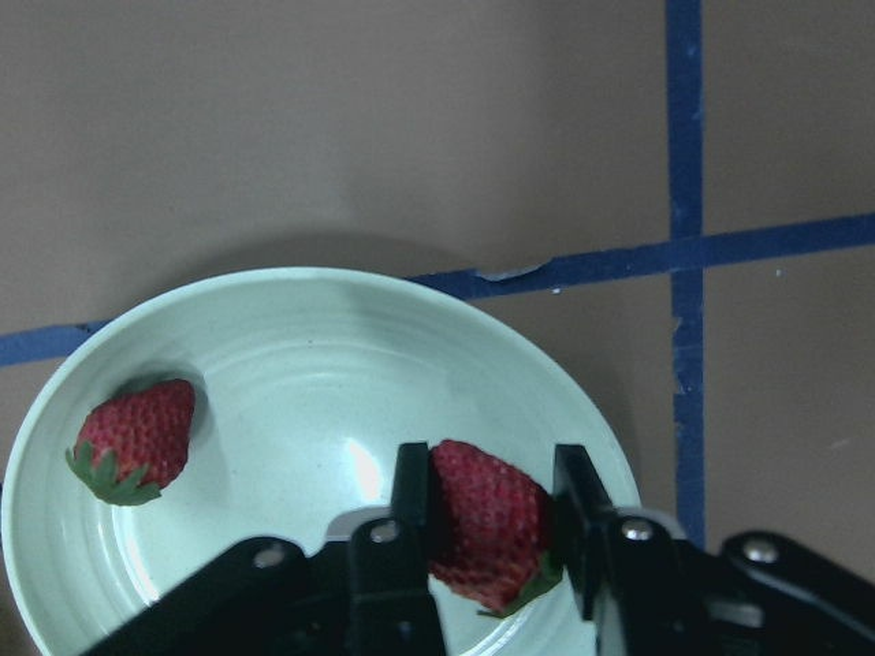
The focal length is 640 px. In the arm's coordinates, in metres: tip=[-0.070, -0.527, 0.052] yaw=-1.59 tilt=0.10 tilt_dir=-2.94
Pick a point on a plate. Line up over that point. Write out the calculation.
Plate: at (320, 368)
Spot straight below the gripper: (494, 481)
Gap right in the image: about -0.051 m
Gap up in the image: about 0.014 m
Image right, in the arm's axes = (cos(yaw), sin(yaw)) = (cos(-1.59), sin(-1.59)) = (-0.019, -1.000)
Image up, in the arm's axes = (-sin(yaw), cos(yaw)) = (1.000, -0.019)
Move = gap right * image right + gap up * image up = -0.051 * (-0.019, -1.000) + 0.014 * (1.000, -0.019) = (0.015, 0.051) m
New position = tip + move = (-0.070, -0.527) + (0.015, 0.051) = (-0.055, -0.476) m
Distance to move = sqrt(0.015^2 + 0.051^2) = 0.053 m
Lined up before the move (within 0.02 m)? 0.053 >= 0.02, so no
